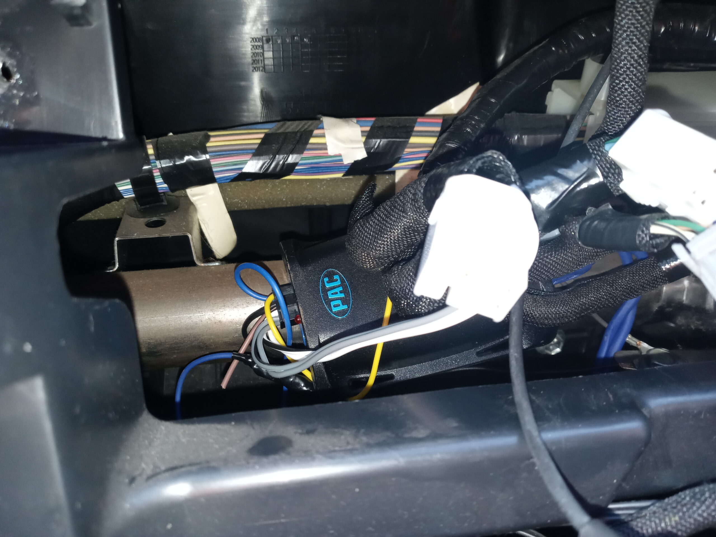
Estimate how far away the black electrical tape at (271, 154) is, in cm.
28.0
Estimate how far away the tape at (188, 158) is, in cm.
27.0
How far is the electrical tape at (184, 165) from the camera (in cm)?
27.0
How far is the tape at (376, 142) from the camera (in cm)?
29.0
